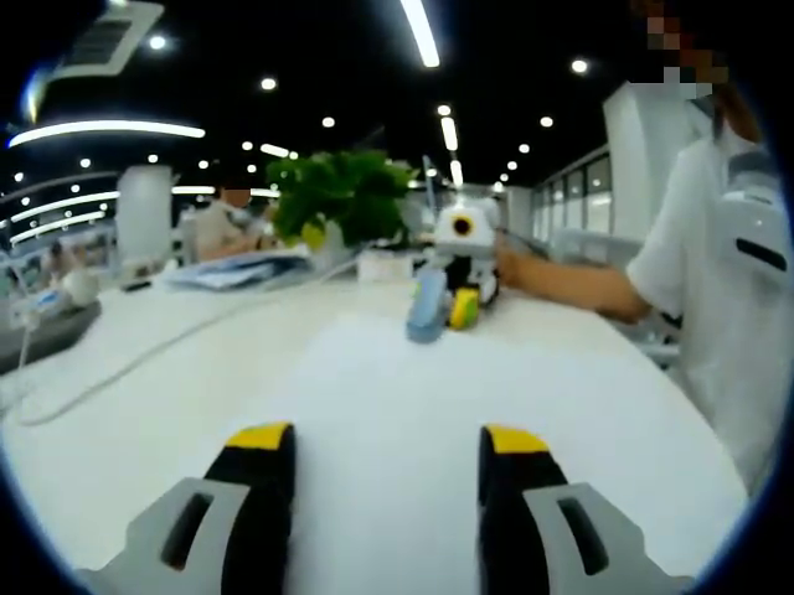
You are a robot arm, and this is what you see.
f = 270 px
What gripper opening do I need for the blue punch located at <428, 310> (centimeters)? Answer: 2.8 cm
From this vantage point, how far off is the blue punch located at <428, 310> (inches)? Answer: 8.9 in
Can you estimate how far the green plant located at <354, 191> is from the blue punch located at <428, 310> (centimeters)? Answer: 30.2 cm
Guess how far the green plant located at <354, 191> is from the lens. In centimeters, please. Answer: 42.6 cm
